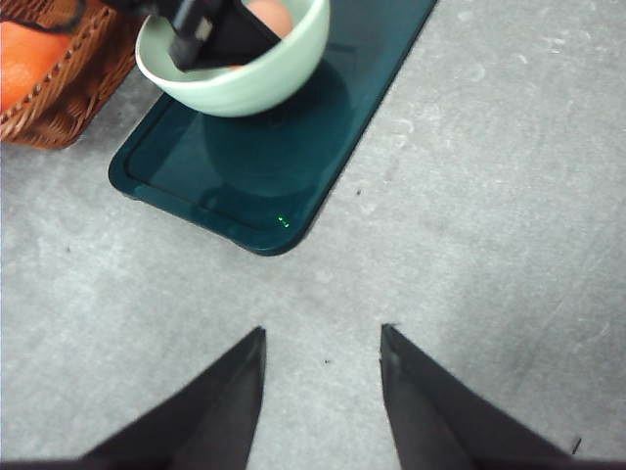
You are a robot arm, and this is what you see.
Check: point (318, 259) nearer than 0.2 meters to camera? no
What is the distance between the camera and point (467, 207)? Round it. 0.26 meters
